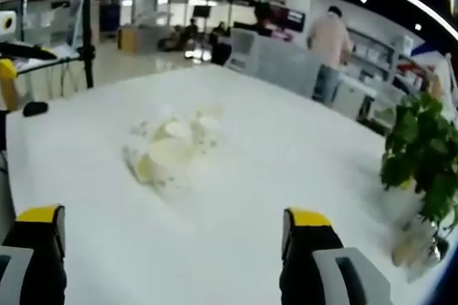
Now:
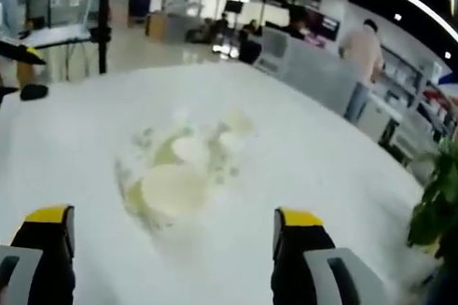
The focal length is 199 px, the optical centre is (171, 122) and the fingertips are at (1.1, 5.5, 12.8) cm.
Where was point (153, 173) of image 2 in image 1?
[155, 146]
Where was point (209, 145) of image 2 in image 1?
[193, 127]
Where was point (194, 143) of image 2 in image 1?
[181, 125]
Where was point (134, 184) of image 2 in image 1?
[141, 158]
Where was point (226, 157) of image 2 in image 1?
[206, 132]
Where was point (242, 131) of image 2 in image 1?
[220, 119]
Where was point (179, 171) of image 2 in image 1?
[173, 142]
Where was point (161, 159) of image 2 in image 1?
[159, 137]
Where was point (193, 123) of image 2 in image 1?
[177, 114]
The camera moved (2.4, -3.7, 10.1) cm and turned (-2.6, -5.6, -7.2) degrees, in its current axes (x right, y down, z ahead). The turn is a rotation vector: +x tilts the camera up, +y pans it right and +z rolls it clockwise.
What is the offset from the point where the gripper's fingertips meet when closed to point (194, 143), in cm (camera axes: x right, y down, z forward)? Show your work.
Same point in image 1: (181, 125)
Lens distortion: small
Without the rotation = (181, 125) rotated by (2.6, 5.6, 7.2) degrees = (201, 118)
Disparity in y = 118 - 143 = -25 px
Pixels from centre = 118 - 122 = -4 px
Depth = (focal length · move down - pixels from centre · move ahead) / disparity = (199 · (-3.7) - (-4) · 10.1) / (-25) = (-736.3 - (-40.4)) / (-25) = -695.9 / (-25) = 27.8 cm
Right of the camera = (x - centre x) · depth / focal length = (194 - 171) · 27.8 / 199 = 3.2 cm
Down from the camera = (y - centre y) · depth / focal length = (143 - 122) · 27.8 / 199 = 2.9 cm
From the fingertips = (right, down, depth) - fingertips = (3.2, 2.9, 27.8) - (1.1, 5.5, 12.8) = (2.1, -2.6, 15.0) cm
Between the fingers? no
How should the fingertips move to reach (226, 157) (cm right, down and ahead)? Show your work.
Same point in image 1: (206, 132)
Lens distortion: small
Without the rotation = (206, 132) rotated by (2.6, 5.6, 7.2) degrees = (225, 129)
Disparity in y = 129 - 157 = -28 px
Pixels from centre = 129 - 122 = 7 px
Depth = (focal length · move down - pixels from centre · move ahead) / disparity = (199 · (-3.7) - 7 · 10.1) / (-28) = (-736.3 - 70.7) / (-28) = -807 / (-28) = 28.8 cm
Right of the camera ≈ 8.2 cm
Down from the camera ≈ 5.2 cm
From the fingertips = (right, down, depth) - fingertips = (8.2, 5.2, 28.8) - (1.1, 5.5, 12.8) = (7.1, -0.3, 16.0) cm
Between the fingers? no
